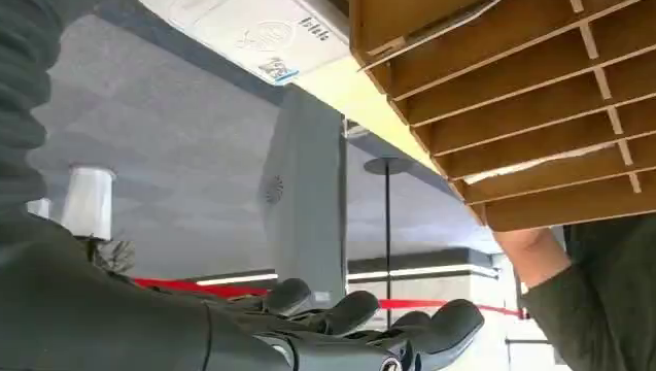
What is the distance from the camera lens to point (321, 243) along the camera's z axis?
142.5cm

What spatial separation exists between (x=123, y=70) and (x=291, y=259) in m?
1.031

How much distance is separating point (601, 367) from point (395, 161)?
198.6 centimetres

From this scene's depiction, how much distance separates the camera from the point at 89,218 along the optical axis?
8.437 ft

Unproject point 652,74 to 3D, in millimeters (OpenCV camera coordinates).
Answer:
(150, -51, 203)

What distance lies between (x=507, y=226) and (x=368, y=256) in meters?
4.910

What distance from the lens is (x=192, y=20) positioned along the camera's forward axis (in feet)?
0.878

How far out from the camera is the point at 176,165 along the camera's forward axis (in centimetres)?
263.7

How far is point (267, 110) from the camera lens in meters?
2.038

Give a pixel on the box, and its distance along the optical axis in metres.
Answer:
[563, 85], 0.228 metres

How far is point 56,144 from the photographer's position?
239.1 cm

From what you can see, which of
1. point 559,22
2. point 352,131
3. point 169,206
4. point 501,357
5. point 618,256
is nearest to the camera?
point 559,22

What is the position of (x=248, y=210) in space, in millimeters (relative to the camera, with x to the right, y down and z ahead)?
(-618, 201, 3510)

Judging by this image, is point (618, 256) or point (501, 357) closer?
point (618, 256)

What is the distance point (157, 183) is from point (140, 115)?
94.1 cm

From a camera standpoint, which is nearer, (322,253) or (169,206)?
(322,253)

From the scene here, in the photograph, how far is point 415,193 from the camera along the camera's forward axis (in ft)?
10.480

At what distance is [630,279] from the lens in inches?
27.46
